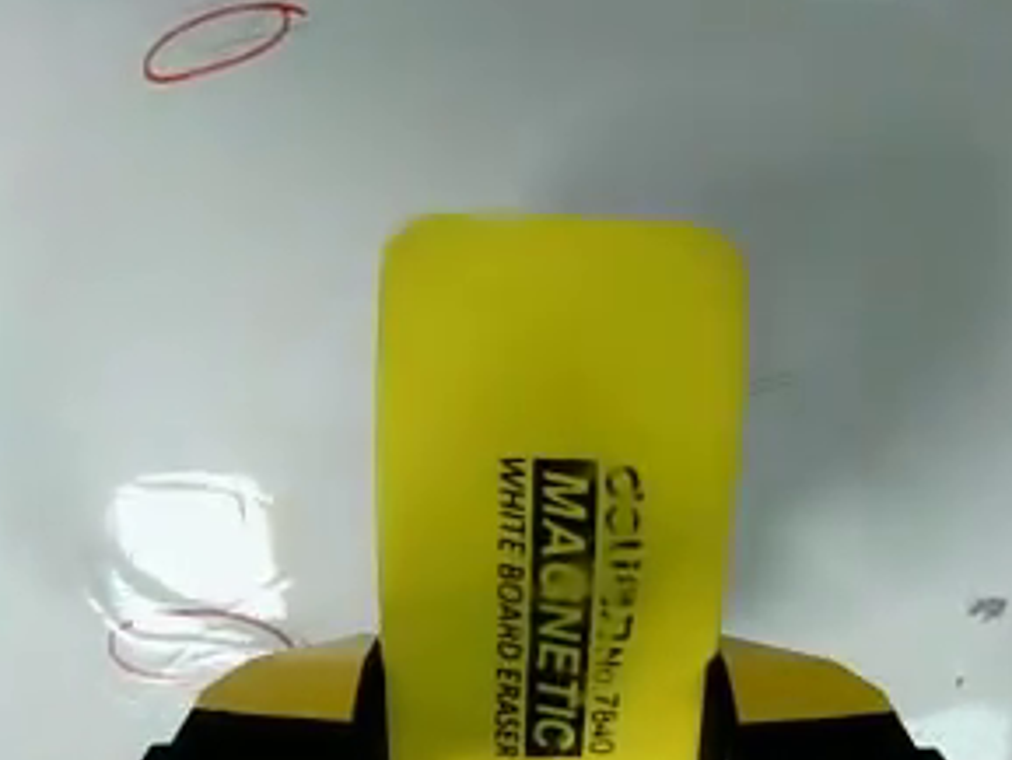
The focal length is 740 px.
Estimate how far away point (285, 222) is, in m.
0.163
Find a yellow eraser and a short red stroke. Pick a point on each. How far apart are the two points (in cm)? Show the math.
Yellow eraser: at (562, 355), depth ≈ 8.7 cm
Short red stroke: at (232, 33), depth ≈ 16.2 cm
Difference across the image ≈ 11.0 cm
Depth difference = 16.2 - 8.7 = 7.5 cm
Total distance = sqrt(difference across the image^2 + depth difference^2) = sqrt(11.0^2 + 7.5^2) = 13.3 cm
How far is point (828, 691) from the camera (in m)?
0.079
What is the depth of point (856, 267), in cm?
16.8
